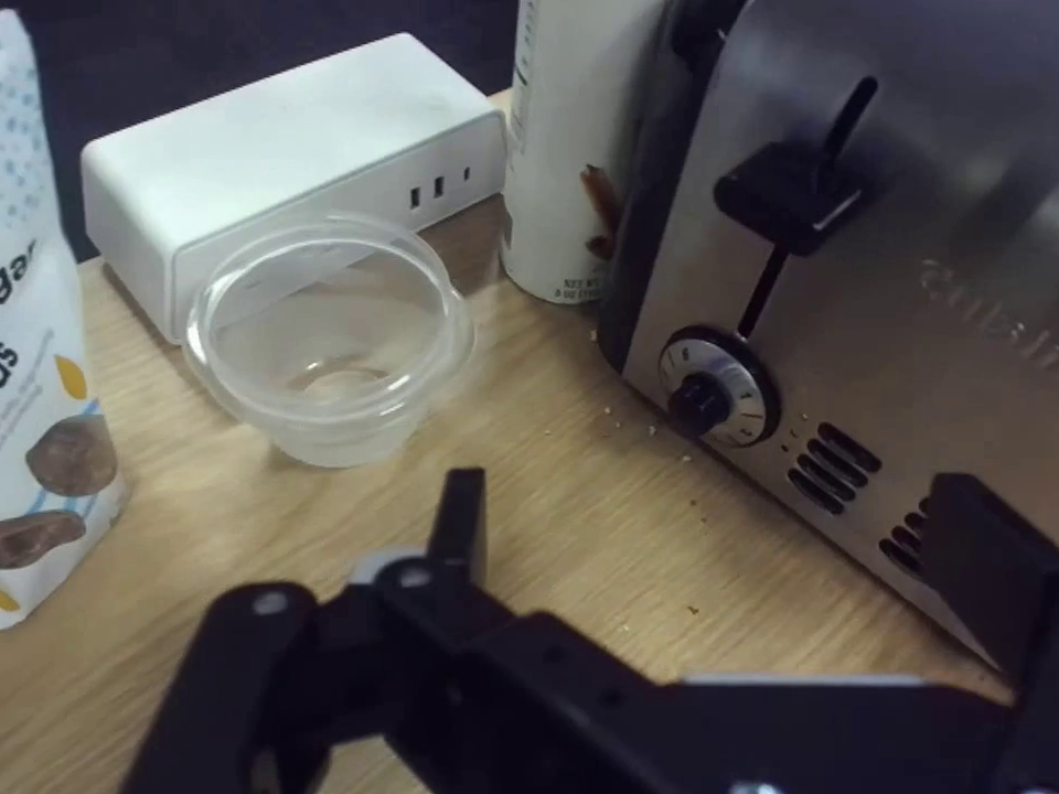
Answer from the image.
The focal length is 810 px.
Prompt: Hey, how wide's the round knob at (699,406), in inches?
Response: 0.8 inches.

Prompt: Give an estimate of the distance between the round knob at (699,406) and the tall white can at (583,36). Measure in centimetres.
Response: 13.1 centimetres.

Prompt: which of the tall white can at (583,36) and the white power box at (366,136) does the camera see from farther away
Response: The white power box.

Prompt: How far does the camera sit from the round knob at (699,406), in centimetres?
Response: 28.5 centimetres.

